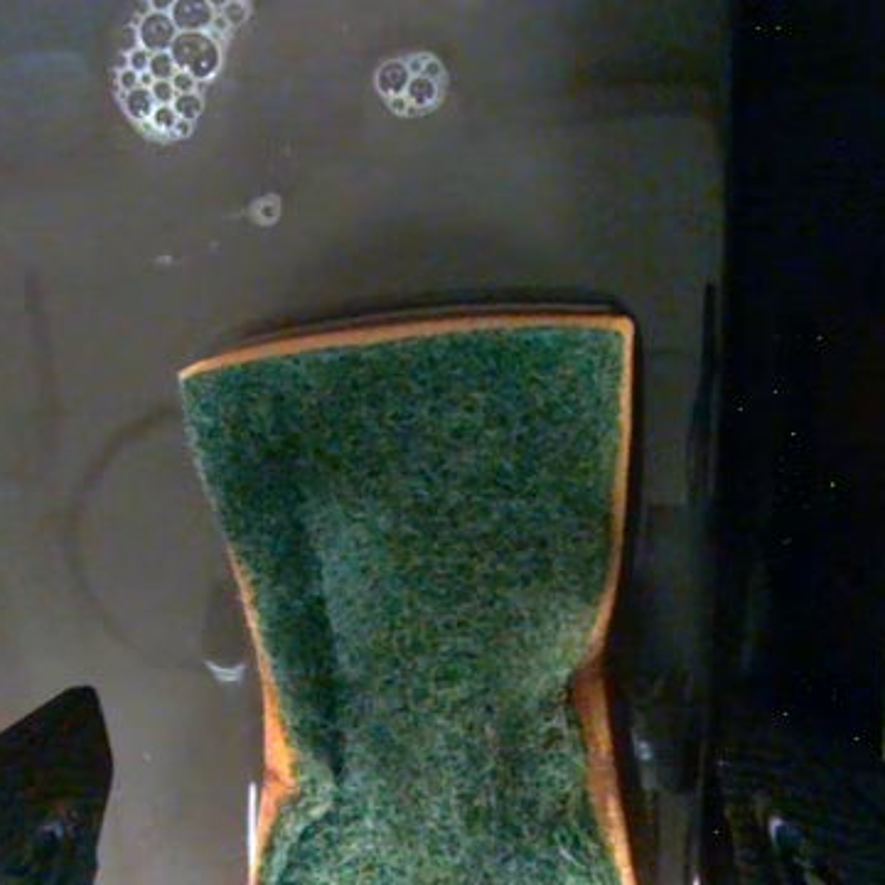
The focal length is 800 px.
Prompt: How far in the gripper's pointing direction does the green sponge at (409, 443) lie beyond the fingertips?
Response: 0.7 inches

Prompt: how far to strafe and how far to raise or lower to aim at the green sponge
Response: 0.0 inches left; 1.1 inches up

